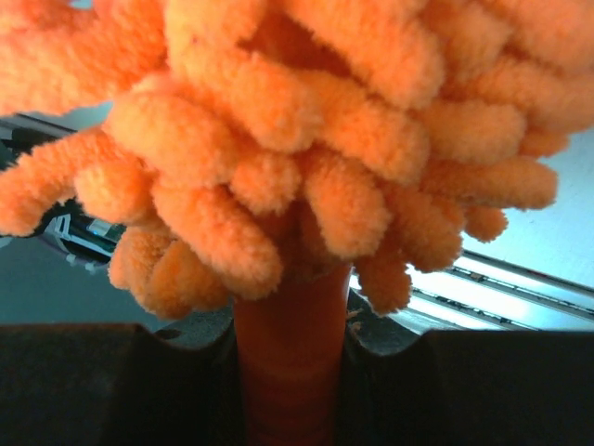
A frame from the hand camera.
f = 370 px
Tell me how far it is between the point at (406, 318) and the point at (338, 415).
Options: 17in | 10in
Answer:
10in
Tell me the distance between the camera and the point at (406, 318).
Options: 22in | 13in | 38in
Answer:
13in
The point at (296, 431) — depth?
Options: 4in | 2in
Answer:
4in
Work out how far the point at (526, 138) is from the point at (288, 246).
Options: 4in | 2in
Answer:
2in
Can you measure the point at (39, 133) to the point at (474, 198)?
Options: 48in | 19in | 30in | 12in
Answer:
19in
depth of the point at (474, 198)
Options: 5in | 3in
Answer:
3in
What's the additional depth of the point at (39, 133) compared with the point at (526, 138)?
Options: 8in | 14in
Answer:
14in
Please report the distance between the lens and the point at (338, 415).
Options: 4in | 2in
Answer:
4in
